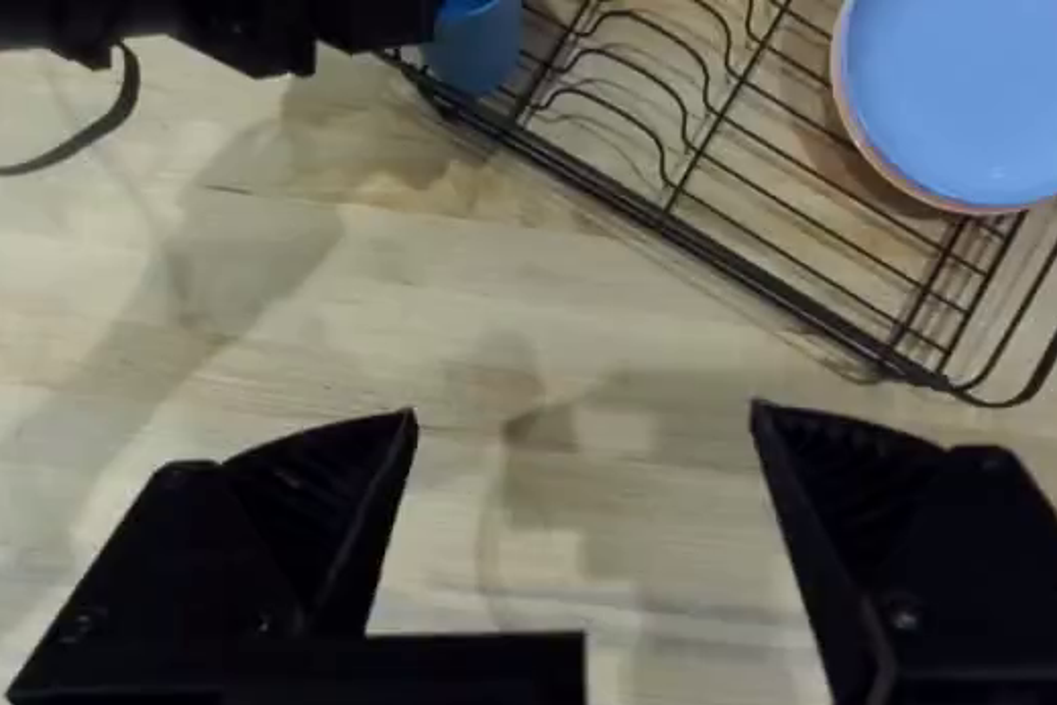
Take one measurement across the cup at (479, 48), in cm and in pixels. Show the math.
Real size ≈ 5.5 cm
Edges: (422, 48), (520, 48)
Apparent size = 520 - 422 = 98 px
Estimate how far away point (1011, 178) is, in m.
0.442
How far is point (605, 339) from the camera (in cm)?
46.7
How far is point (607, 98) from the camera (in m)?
0.480
